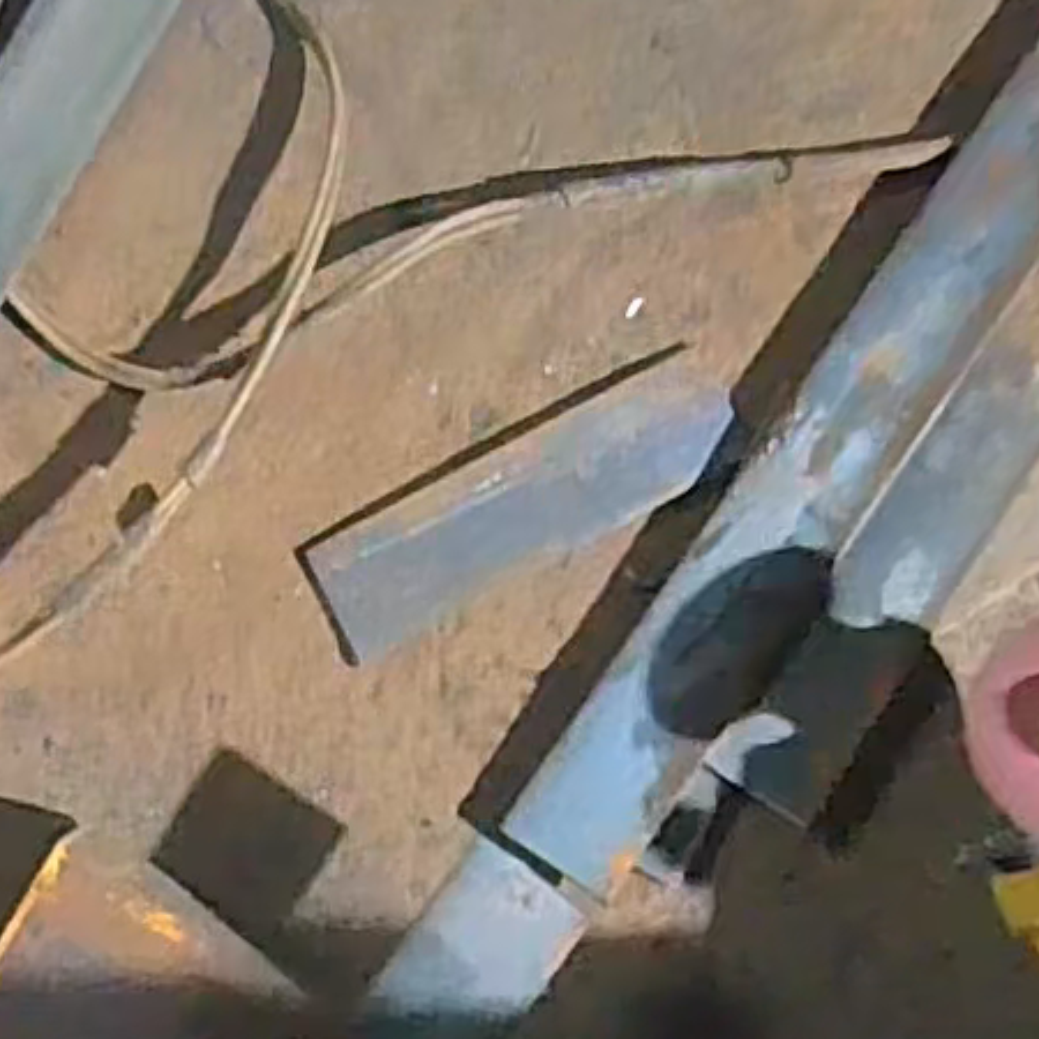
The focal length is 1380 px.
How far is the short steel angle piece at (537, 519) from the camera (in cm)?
52.9
